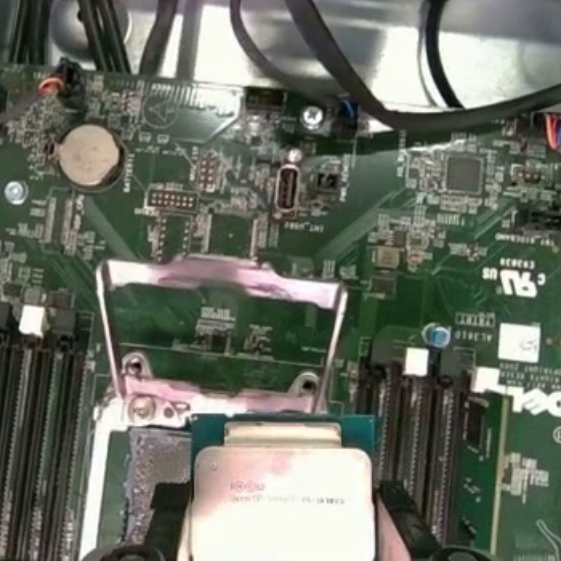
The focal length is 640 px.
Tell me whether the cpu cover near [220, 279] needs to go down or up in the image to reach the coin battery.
up

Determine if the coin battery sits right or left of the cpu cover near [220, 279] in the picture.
left

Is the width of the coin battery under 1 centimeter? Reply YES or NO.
NO

